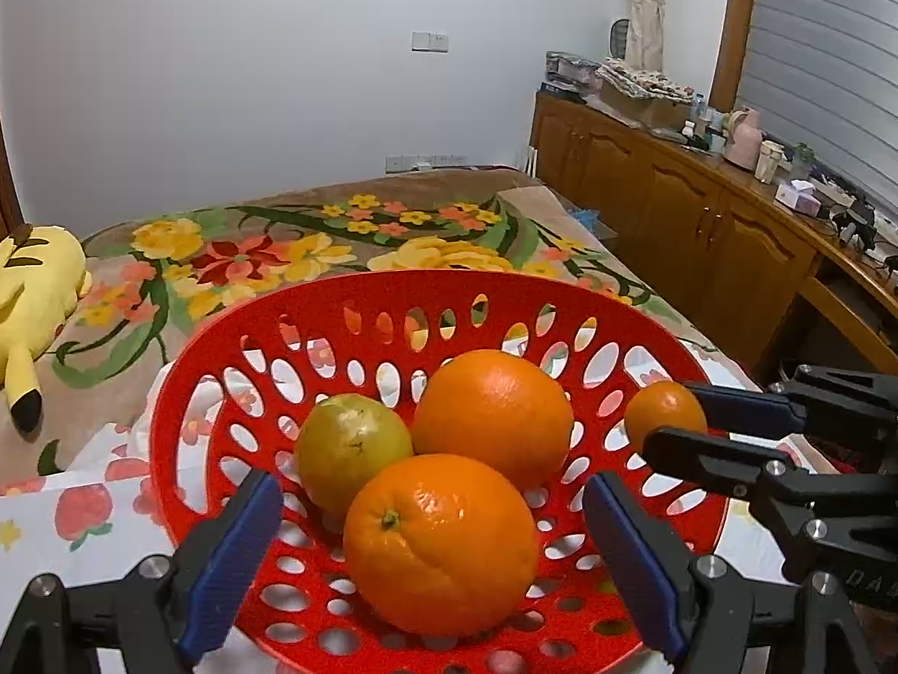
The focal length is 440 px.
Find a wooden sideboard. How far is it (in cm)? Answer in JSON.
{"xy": [690, 217], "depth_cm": 129.1}
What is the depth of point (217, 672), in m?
0.153
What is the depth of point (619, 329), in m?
0.235
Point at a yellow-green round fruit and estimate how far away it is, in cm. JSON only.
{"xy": [353, 443], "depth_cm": 19.2}
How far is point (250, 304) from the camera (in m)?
0.209
